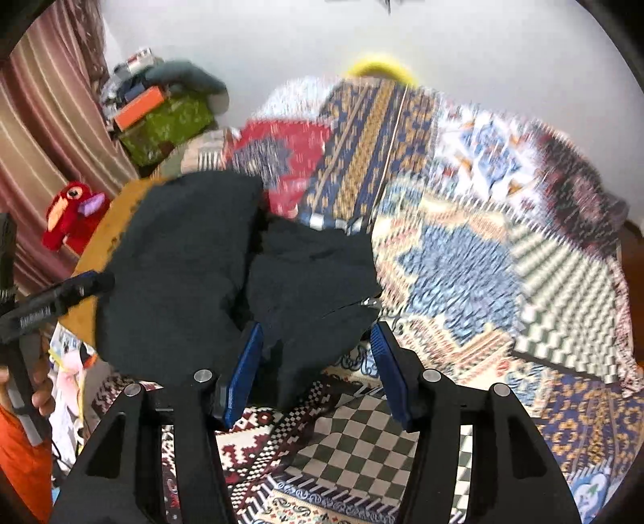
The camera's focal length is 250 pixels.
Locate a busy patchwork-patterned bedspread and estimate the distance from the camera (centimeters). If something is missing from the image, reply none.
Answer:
(x=463, y=258), 20.3 cm
